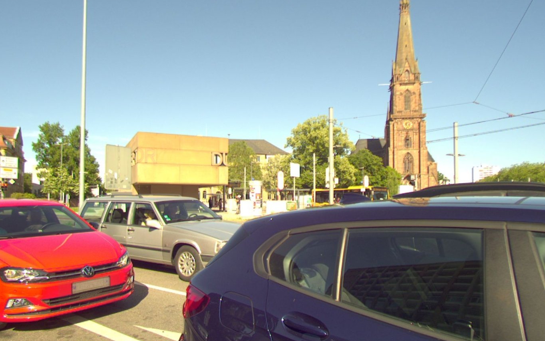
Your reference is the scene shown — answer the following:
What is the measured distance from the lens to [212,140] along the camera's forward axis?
40.2m

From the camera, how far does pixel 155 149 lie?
37.5 meters

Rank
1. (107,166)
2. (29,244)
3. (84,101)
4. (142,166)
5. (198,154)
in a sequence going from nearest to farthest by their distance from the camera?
(29,244)
(107,166)
(84,101)
(142,166)
(198,154)

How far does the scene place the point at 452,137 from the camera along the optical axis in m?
31.5

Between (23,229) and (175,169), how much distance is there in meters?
33.0

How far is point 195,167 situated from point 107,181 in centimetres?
2507

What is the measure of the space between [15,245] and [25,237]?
19.9 inches

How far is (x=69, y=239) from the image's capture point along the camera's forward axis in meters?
4.75

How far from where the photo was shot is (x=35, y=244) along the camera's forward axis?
443 cm

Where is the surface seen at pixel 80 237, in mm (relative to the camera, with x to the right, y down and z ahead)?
(-2453, 828, 4915)

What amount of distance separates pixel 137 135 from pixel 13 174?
17733 millimetres

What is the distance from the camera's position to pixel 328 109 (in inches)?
1038

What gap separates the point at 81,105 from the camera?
52.1ft

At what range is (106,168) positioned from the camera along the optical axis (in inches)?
557

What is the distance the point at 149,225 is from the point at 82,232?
8.76 ft

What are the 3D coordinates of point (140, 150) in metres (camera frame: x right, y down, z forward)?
(-12.45, -1.85, 36.88)

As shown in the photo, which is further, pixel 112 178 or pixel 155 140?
pixel 155 140

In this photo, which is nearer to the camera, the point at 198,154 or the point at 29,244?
the point at 29,244

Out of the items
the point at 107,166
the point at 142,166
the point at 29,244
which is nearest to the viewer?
the point at 29,244

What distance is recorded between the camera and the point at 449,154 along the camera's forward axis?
102ft

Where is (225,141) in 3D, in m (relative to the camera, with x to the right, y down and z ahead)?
(-4.88, -2.90, 40.79)

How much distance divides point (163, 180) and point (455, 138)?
2524cm

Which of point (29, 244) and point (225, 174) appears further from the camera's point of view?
point (225, 174)
